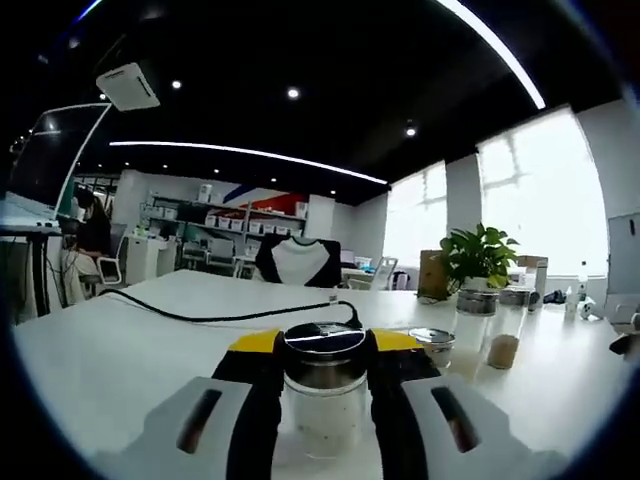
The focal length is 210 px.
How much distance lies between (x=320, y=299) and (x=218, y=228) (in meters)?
4.405

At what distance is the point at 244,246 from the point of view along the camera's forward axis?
4.470 m

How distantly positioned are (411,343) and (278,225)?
193.60 inches

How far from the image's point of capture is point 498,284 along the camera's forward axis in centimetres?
67.6

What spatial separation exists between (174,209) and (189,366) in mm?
5168

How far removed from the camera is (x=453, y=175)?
2622 mm

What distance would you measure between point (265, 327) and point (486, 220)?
273.7cm

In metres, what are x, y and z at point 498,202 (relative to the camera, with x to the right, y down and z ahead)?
(2.072, -0.440, 1.891)

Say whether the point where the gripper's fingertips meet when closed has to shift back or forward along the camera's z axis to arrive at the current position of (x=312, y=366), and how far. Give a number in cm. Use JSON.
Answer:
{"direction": "back", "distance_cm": 4.0}

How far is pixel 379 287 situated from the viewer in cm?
233.3

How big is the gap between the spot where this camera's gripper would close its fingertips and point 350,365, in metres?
0.041

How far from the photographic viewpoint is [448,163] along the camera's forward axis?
272.1 centimetres

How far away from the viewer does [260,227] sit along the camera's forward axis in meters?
4.653

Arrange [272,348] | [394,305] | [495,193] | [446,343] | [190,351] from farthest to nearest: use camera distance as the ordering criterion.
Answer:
[495,193], [394,305], [190,351], [446,343], [272,348]

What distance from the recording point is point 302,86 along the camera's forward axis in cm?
217.8

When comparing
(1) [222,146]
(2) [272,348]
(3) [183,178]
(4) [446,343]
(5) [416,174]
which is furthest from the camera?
(3) [183,178]

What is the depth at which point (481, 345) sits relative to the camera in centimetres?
16.7

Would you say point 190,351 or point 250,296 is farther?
point 250,296

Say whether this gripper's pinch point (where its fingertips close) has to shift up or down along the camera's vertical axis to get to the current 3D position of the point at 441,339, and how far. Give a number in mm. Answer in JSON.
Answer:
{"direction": "down", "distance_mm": 30}

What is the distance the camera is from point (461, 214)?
2445 mm

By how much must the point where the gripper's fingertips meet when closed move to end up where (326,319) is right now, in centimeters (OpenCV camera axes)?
(0.2, 13.9, 34.6)

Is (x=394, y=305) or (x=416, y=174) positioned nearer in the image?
(x=394, y=305)

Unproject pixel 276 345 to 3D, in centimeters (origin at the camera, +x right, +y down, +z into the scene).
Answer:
(-2.5, 5.2, 9.1)

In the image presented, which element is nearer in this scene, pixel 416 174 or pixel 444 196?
pixel 444 196

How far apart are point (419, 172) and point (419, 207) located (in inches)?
25.98

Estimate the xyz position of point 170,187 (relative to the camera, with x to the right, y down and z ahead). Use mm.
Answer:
(-3885, -1276, 4058)

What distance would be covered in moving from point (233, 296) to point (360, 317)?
36.0 cm
